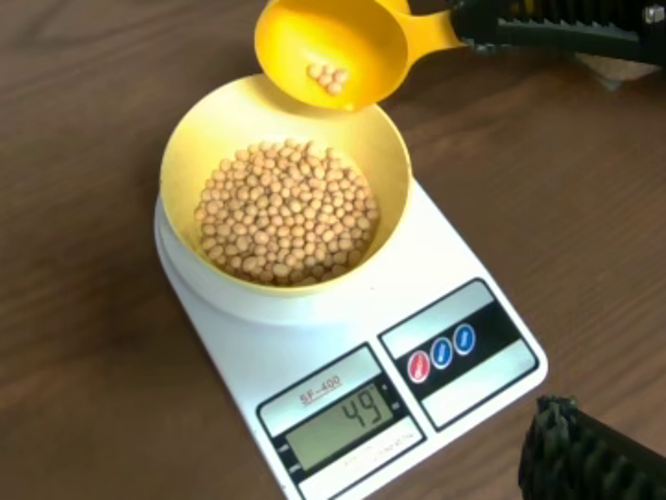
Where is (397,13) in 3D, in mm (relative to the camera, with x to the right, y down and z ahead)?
(24, -90, 229)

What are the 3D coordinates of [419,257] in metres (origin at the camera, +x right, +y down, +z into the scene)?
(0.046, 0.004, 0.340)

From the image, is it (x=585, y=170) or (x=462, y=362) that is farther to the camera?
(x=585, y=170)

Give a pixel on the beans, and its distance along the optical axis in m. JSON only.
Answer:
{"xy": [286, 214], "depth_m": 0.310}

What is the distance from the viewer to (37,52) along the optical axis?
0.41 meters

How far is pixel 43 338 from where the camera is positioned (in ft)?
1.06

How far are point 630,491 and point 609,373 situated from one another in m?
0.29

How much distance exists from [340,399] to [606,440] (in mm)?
228

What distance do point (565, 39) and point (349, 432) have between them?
199 millimetres

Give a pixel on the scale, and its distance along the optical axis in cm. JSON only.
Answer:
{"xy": [403, 388], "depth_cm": 31.4}

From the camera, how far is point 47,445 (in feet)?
0.99

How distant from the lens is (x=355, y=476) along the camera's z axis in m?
0.30

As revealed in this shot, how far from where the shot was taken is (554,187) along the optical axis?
39.3 cm

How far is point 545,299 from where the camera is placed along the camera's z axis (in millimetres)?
359

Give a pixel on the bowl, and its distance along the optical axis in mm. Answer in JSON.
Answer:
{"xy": [388, 176], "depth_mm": 307}

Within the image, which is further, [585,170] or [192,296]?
[585,170]

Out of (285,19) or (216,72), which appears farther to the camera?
(216,72)

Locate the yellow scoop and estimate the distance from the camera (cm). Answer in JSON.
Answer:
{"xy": [331, 34], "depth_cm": 25.0}

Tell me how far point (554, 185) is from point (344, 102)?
0.18m

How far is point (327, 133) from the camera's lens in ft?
1.08

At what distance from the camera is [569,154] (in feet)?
1.33
